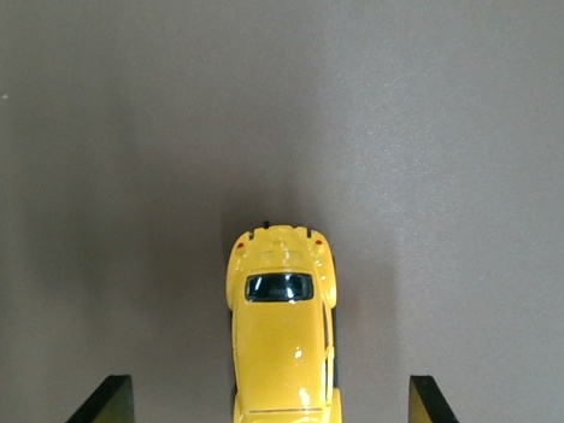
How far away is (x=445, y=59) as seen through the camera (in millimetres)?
198

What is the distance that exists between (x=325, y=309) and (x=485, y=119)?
0.352ft

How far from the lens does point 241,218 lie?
20.9 centimetres

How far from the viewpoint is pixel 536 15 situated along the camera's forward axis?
0.639 feet

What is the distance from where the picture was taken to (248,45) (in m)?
0.20

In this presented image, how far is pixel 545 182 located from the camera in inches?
7.94

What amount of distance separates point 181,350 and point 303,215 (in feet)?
0.27

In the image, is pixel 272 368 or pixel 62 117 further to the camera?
pixel 62 117

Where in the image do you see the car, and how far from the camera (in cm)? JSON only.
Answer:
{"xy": [283, 360], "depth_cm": 18.2}

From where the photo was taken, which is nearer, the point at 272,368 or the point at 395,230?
the point at 272,368

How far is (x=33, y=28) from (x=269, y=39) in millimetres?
102

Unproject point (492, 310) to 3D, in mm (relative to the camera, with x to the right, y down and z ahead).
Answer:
(96, 45, 208)

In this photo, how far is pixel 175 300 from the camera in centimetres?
21.4

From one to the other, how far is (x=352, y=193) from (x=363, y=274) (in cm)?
3.7

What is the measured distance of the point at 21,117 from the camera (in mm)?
208

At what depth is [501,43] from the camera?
197 millimetres

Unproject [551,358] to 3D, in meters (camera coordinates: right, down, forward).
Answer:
(0.124, 0.068, 0.209)
